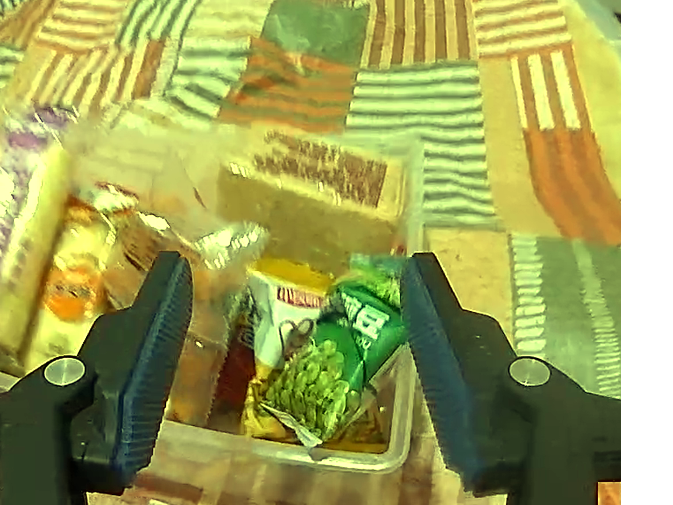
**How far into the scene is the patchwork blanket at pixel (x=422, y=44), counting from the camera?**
0.54 m

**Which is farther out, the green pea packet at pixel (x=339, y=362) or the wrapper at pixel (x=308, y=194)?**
the wrapper

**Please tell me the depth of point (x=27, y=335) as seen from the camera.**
0.20 m

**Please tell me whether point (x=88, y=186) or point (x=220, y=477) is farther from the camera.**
point (x=88, y=186)

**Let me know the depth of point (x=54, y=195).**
0.22 m

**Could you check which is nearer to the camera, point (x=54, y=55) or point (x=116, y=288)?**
point (x=116, y=288)

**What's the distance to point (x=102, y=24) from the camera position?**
0.59 m

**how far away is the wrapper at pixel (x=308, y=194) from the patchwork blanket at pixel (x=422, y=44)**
0.40 m

